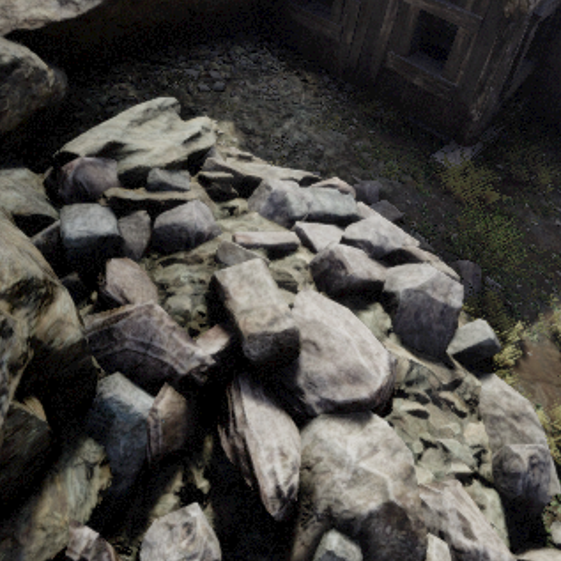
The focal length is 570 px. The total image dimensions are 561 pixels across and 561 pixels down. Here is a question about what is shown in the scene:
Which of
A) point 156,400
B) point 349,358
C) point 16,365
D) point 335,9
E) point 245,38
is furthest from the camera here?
point 245,38

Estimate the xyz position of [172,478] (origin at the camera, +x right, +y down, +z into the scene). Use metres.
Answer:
(-0.86, 1.53, 4.91)

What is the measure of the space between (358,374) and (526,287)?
391 centimetres

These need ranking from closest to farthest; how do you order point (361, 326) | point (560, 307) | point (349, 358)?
point (349, 358) → point (361, 326) → point (560, 307)

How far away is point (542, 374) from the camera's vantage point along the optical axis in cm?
692

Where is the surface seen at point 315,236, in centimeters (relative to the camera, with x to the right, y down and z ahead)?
(41, -55, 654)

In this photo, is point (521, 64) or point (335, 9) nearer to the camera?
point (521, 64)

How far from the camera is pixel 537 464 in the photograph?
18.2ft

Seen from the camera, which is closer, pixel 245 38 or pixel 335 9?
pixel 335 9

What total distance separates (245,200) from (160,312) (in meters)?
2.72

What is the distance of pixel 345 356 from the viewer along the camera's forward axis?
520cm

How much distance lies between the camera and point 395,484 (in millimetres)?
4571

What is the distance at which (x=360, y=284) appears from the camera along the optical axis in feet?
19.7

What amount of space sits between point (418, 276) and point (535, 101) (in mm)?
6217

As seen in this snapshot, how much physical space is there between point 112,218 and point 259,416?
2.73 metres

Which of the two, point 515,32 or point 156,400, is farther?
point 515,32

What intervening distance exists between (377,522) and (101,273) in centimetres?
326

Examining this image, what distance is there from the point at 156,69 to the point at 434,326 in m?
6.48

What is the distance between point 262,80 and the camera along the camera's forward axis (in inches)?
383

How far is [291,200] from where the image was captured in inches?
271

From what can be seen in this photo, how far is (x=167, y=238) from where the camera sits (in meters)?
6.17

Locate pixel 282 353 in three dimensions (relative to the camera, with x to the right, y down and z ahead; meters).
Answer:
(0.02, 0.60, 5.18)

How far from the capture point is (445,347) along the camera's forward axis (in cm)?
620
